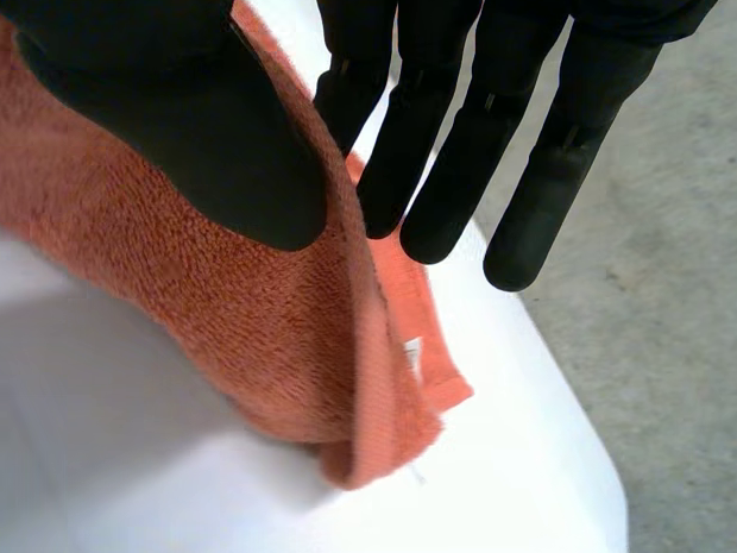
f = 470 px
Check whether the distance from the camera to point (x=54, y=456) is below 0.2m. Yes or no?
Yes
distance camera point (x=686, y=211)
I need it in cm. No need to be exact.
50cm
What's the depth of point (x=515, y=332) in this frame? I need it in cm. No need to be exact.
52cm
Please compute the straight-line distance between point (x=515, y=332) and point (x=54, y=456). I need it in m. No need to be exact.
0.46m
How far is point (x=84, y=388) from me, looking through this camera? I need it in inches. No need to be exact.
6in
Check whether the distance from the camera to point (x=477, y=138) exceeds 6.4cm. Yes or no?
Yes
